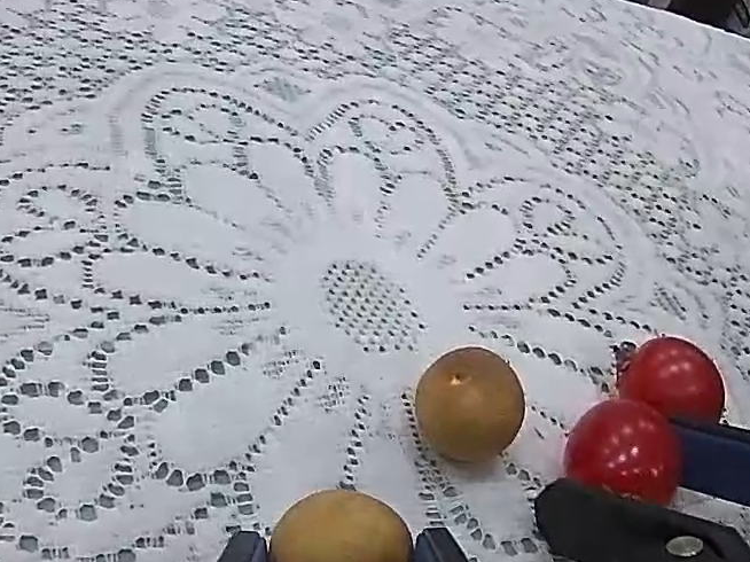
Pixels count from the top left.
### Which direction word would guide someone correctly about where the small red tomato near column 622, row 449 is relative to the round brown fruit near column 469, row 396, right or left?
Options: right | left
right

### Which object has less sideways clearance from the picture's left border, the small red tomato near column 622, row 449 or the round brown fruit near column 469, row 396?
Options: the small red tomato | the round brown fruit
the round brown fruit

